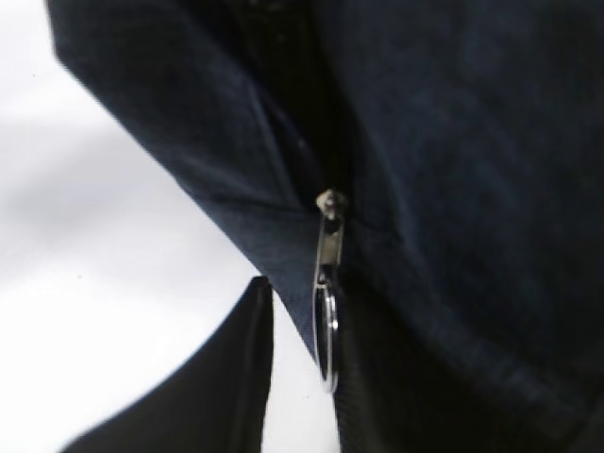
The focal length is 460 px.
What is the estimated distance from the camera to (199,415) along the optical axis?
0.06 metres

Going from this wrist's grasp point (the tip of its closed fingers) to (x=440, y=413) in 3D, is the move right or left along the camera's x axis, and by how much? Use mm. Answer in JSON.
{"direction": "right", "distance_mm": 20}

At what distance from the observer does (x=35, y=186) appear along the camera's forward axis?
24.5 centimetres

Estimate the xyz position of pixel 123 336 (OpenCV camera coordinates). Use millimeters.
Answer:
(-72, 51, 186)

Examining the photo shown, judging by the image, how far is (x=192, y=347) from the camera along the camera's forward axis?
176mm

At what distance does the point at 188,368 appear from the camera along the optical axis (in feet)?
0.25

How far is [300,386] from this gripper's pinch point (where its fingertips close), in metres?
0.05

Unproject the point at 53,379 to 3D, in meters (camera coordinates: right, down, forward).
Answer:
(-0.098, 0.066, 0.181)

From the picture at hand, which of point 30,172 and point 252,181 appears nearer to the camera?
point 252,181

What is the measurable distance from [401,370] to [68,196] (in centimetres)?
21.2

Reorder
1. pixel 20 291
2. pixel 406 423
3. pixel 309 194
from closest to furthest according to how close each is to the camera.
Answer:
1. pixel 406 423
2. pixel 309 194
3. pixel 20 291

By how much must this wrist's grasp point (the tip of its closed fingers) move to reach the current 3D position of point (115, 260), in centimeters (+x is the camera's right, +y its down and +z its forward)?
(-8.3, -0.2, 8.6)

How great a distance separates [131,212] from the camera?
221 millimetres

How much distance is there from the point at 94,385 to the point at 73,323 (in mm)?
31

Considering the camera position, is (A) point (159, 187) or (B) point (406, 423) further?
(A) point (159, 187)

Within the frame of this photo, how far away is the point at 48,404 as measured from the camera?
176mm

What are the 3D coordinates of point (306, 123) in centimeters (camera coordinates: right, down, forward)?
(0.0, -1.8, 9.5)

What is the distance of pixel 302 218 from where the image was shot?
0.12 meters

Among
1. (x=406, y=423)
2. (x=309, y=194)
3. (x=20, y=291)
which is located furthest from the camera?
(x=20, y=291)

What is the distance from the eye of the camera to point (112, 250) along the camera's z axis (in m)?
0.21

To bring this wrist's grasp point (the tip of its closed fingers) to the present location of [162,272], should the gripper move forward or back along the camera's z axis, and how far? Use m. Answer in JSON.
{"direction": "forward", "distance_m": 0.077}

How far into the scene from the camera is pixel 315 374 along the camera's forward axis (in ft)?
0.53

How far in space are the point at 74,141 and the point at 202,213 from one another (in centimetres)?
10.3

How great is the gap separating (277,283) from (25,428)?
0.12 m

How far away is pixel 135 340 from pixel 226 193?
9.7 centimetres

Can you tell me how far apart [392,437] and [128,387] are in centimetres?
14.3

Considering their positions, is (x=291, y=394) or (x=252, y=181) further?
(x=291, y=394)
